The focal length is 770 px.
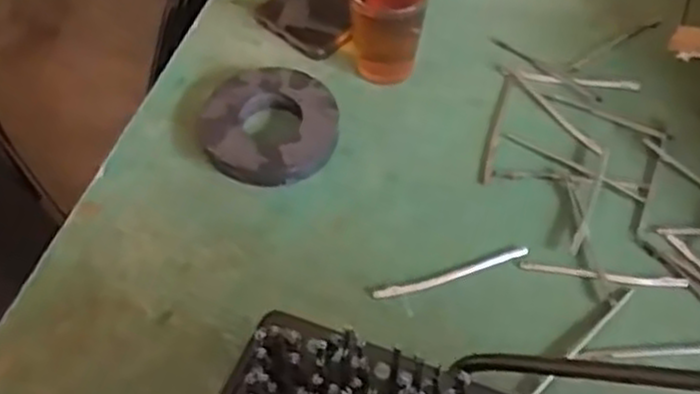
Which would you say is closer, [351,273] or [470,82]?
[351,273]

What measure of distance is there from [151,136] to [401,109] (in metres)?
0.183

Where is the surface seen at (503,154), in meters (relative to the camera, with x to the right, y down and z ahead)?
(0.110, -0.031, 0.551)

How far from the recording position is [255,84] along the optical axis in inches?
22.19

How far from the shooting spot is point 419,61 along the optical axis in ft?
1.969

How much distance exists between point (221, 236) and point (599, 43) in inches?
13.27

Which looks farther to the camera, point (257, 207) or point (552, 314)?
point (257, 207)

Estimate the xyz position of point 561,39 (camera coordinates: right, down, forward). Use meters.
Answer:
(0.171, -0.127, 0.614)

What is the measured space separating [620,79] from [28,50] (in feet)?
3.864

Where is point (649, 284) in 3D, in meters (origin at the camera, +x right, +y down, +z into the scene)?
(0.190, 0.055, 0.487)

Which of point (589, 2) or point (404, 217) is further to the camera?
point (589, 2)

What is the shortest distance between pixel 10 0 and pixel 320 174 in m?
1.065

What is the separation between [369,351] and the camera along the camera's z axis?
0.344m

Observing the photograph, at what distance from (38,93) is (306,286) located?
3.792 feet

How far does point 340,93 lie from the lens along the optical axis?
1.925 ft

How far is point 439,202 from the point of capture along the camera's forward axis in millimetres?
529

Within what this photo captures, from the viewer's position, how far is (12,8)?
1381 mm

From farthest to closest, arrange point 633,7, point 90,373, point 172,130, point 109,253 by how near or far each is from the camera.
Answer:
point 633,7
point 172,130
point 109,253
point 90,373

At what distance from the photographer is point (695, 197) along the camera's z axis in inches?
20.71

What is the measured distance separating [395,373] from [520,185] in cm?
24.1

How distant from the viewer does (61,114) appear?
1522 mm

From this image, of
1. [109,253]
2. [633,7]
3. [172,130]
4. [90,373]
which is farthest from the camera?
[633,7]

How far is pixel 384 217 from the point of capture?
1.716 ft
